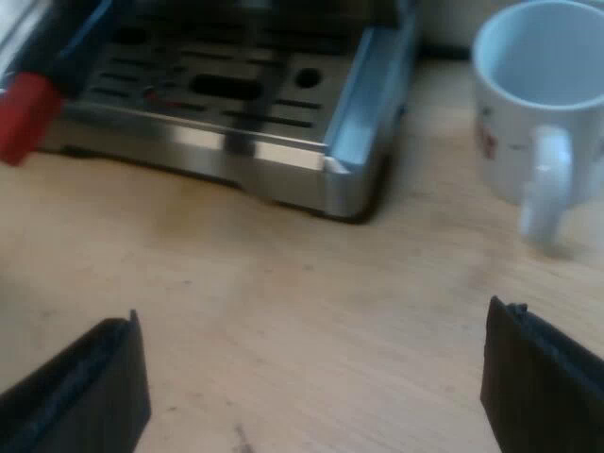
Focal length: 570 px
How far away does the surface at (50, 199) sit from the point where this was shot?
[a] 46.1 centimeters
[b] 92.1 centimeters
a
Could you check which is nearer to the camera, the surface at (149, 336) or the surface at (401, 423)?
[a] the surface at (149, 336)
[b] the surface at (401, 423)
b
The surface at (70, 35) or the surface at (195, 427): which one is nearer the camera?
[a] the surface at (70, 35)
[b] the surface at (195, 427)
a
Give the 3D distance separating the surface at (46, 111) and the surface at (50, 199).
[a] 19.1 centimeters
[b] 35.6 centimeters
a
